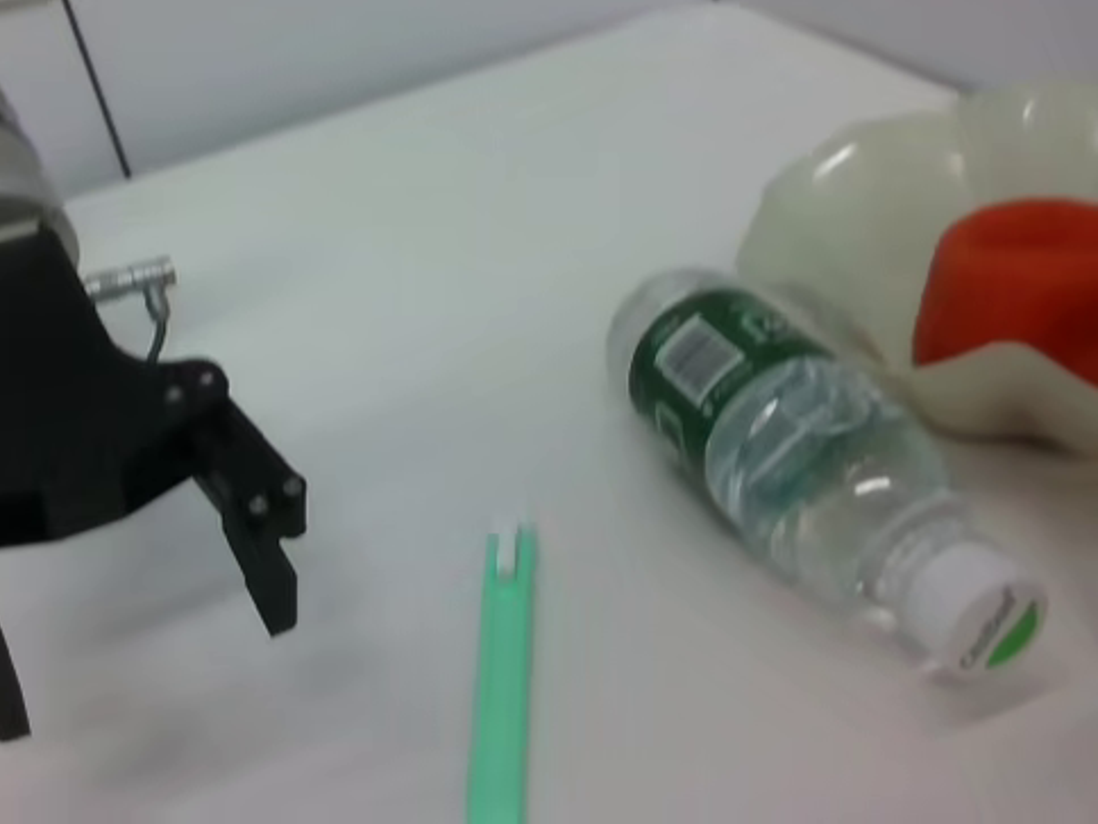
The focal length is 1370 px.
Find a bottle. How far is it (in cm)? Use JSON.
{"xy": [829, 477], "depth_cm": 39.1}
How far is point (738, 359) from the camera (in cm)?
42.5
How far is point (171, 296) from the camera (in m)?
0.69
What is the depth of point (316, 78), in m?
0.87
